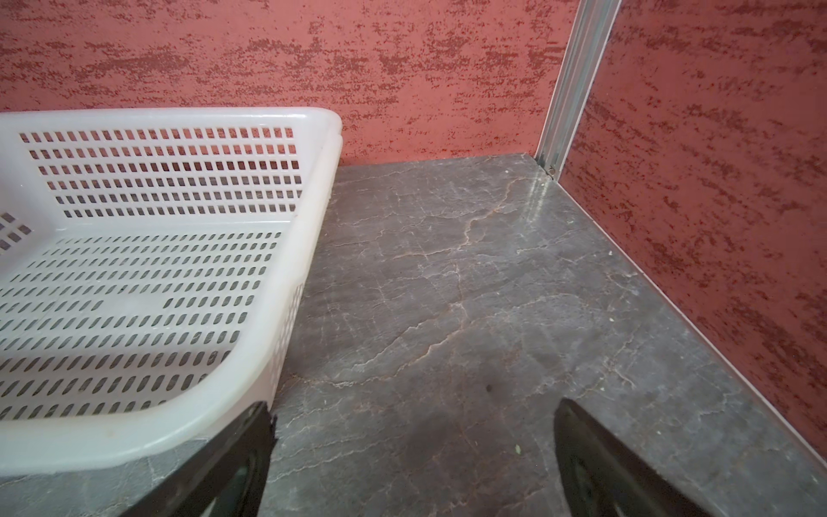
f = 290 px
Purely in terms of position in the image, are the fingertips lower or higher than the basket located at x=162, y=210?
Lower
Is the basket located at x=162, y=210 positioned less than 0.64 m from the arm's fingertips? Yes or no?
Yes
